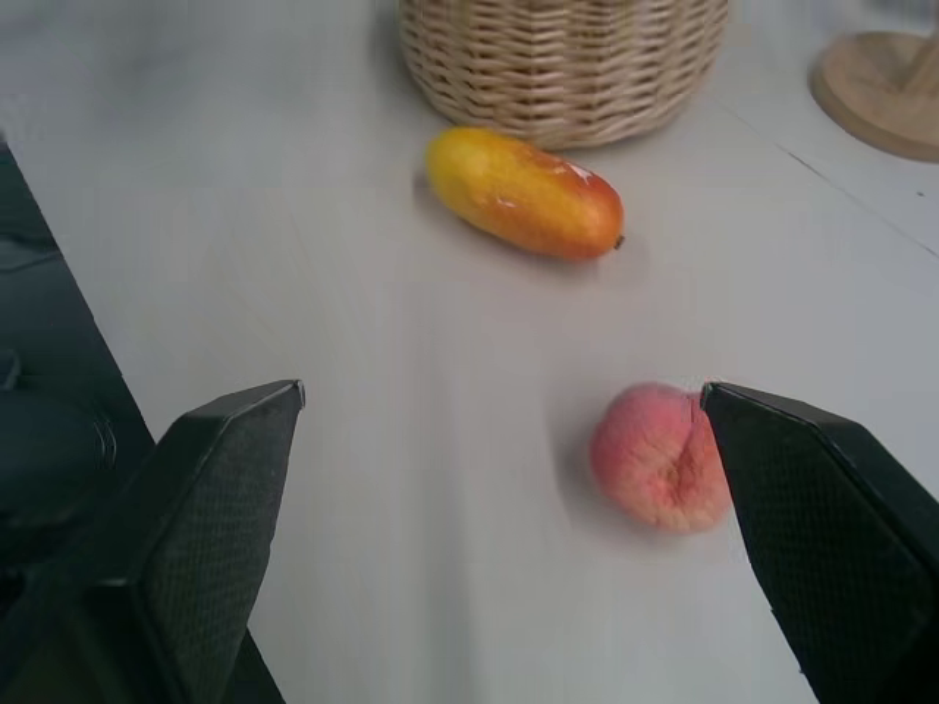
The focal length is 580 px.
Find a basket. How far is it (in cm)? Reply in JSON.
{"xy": [567, 65], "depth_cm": 30.2}
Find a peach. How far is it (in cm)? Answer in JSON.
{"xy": [660, 456], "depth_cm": 21.2}
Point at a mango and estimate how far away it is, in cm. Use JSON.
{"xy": [524, 192], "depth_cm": 27.7}
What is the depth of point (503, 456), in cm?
26.2
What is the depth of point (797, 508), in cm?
7.4
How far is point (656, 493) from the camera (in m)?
0.211
